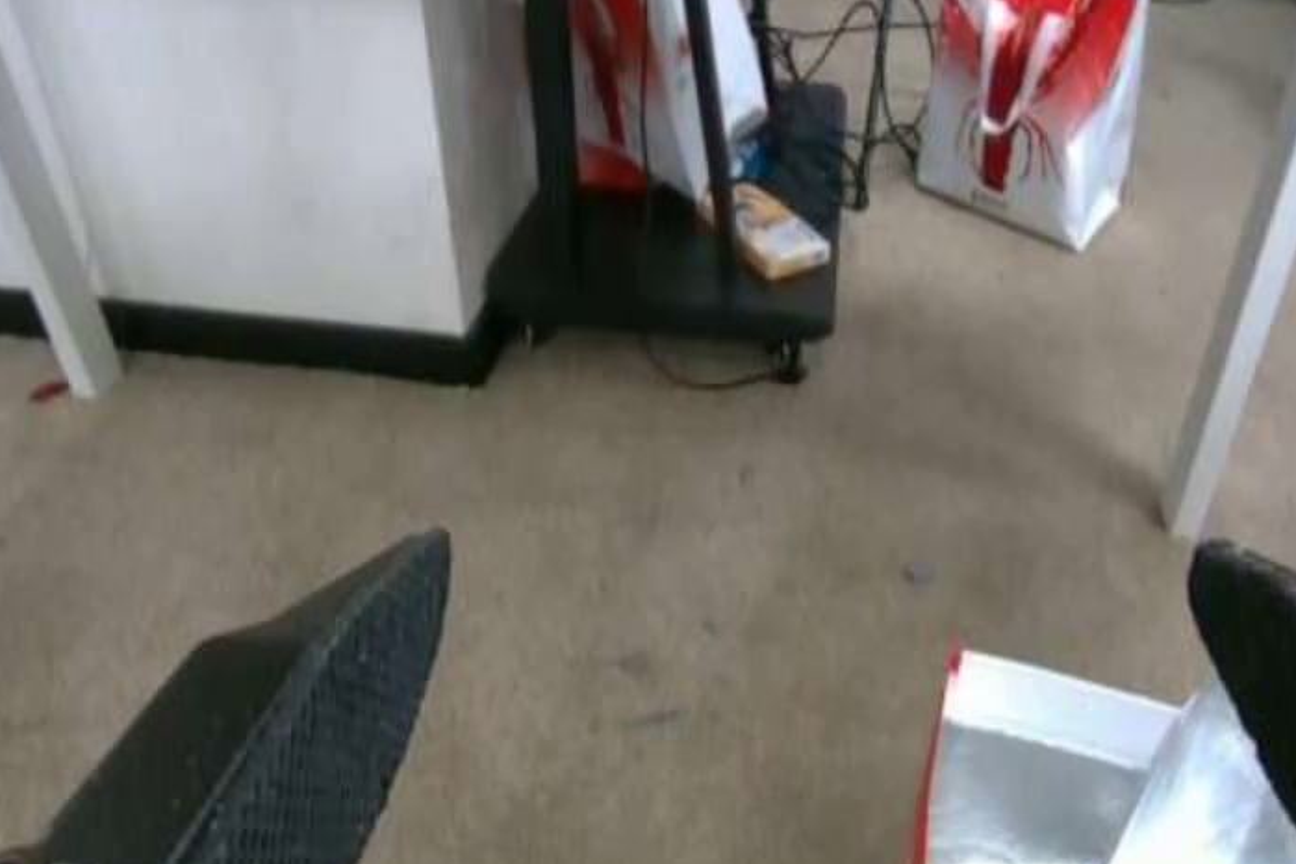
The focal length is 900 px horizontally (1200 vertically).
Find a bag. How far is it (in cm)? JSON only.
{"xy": [1042, 19], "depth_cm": 125.9}
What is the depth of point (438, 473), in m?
0.954
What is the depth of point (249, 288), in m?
1.040
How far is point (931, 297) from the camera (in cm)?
124.7
